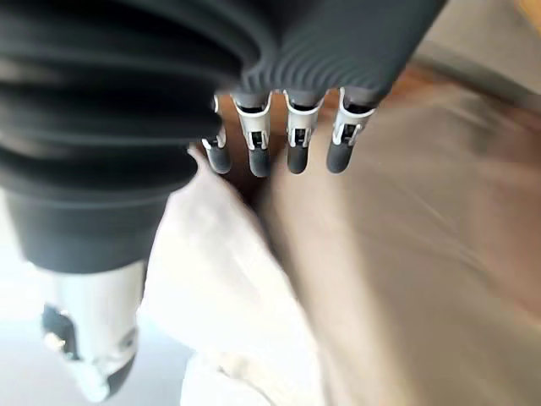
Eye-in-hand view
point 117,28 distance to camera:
4.1 cm
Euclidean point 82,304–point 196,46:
7.2 cm
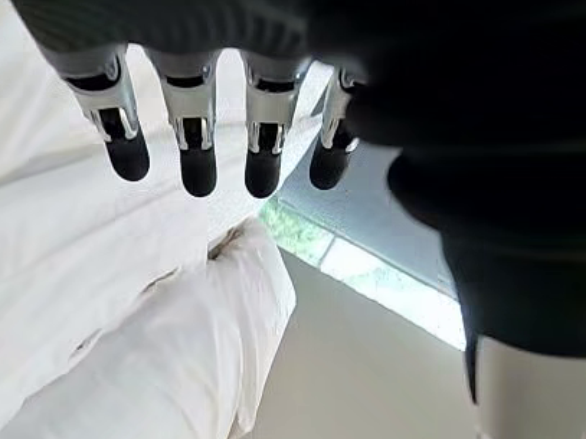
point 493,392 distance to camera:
7.2 cm
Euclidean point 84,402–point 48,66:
32.6 cm
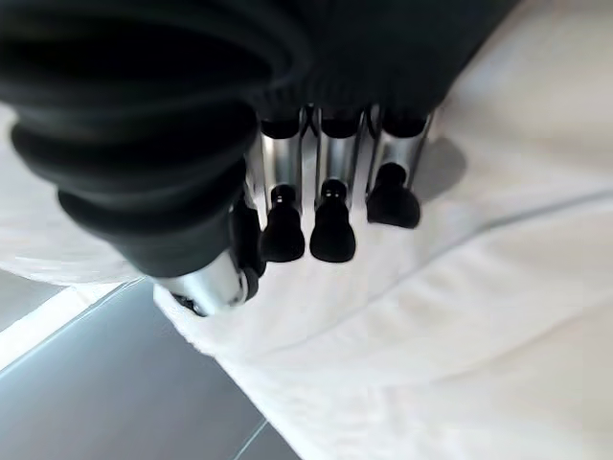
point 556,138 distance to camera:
8.9 cm
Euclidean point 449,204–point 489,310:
5.1 cm
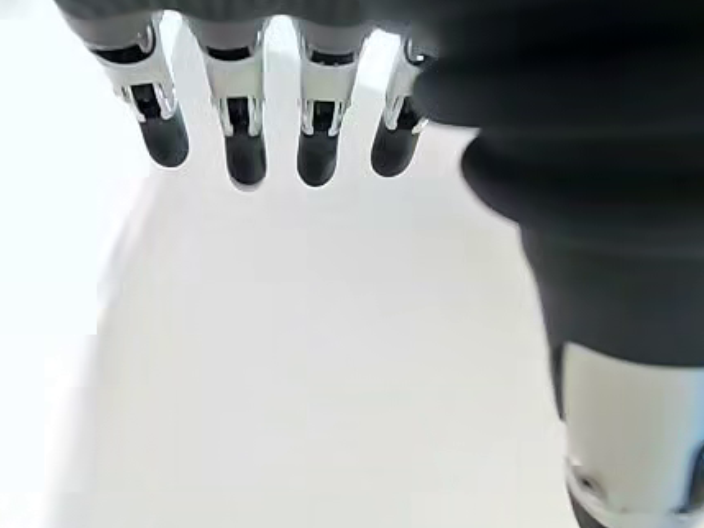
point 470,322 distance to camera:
72.0 cm
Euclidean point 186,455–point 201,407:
5.6 cm
